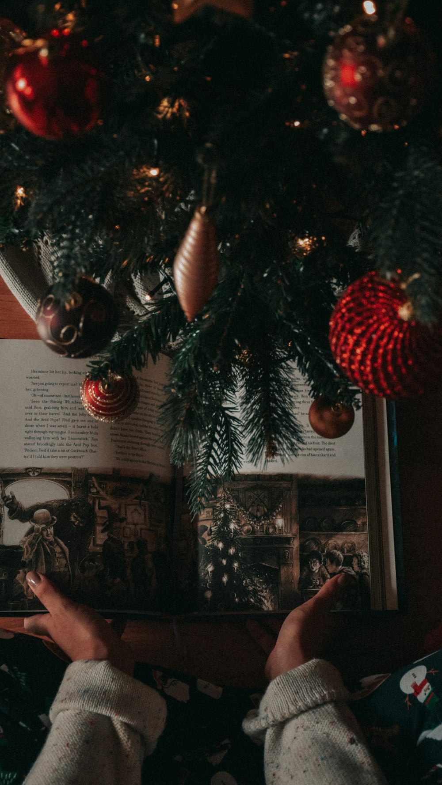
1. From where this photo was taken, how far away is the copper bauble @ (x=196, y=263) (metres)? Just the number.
0.458
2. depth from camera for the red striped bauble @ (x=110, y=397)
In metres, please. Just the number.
0.707
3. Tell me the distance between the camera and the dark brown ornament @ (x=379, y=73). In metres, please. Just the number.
0.404
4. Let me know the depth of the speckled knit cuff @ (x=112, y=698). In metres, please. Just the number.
0.712
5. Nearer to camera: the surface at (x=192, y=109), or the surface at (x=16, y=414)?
surface at (x=192, y=109)
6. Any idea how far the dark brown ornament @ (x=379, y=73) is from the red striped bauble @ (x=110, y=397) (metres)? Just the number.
0.420
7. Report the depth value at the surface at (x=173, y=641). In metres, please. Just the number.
0.900
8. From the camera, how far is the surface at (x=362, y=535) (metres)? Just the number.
0.919
